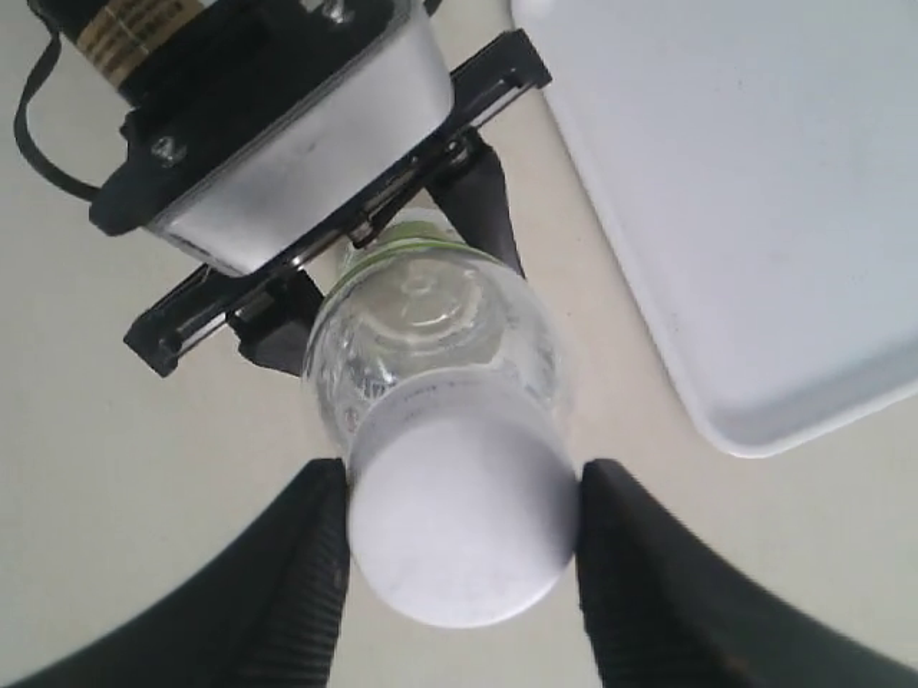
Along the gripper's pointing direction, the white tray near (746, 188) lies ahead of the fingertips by 24.1 cm.
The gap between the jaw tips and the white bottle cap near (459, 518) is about 2.6 cm.
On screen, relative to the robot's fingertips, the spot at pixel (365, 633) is lower.
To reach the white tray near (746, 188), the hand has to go right.
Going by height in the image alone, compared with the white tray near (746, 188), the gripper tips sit lower.
